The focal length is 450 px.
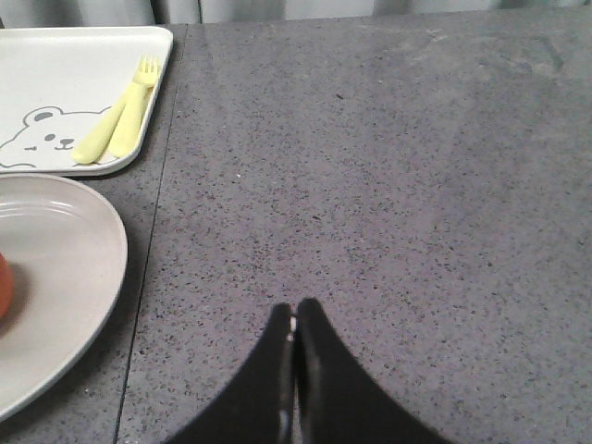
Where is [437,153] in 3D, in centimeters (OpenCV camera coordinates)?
(12.9, -5.2, 41.1)

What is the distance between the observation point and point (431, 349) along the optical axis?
10.98 inches

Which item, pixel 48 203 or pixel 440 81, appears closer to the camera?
pixel 48 203

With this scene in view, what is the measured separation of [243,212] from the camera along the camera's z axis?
35.9 cm

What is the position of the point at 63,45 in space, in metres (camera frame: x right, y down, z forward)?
(-0.271, -0.195, 0.542)

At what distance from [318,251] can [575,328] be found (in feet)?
0.560

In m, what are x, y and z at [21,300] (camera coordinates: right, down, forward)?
(-0.179, 0.059, 0.303)

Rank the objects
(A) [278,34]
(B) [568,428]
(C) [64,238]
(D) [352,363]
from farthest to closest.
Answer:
(A) [278,34]
(C) [64,238]
(B) [568,428]
(D) [352,363]

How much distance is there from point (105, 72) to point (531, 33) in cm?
51.6

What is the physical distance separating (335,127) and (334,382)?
1.250 feet

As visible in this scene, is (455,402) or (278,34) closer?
(455,402)

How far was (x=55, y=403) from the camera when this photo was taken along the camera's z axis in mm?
256

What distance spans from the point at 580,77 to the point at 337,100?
0.274 meters

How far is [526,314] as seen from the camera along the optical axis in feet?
0.971

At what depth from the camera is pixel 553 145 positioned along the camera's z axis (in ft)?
1.376

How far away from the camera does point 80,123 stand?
434mm

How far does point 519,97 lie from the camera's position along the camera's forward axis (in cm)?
47.6

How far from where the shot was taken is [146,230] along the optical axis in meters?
0.346

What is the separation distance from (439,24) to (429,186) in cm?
32.1

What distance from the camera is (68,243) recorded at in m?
0.338

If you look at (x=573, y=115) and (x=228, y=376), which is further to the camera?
(x=573, y=115)

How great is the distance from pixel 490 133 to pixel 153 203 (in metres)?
0.313

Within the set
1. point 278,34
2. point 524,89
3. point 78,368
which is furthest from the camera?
point 278,34
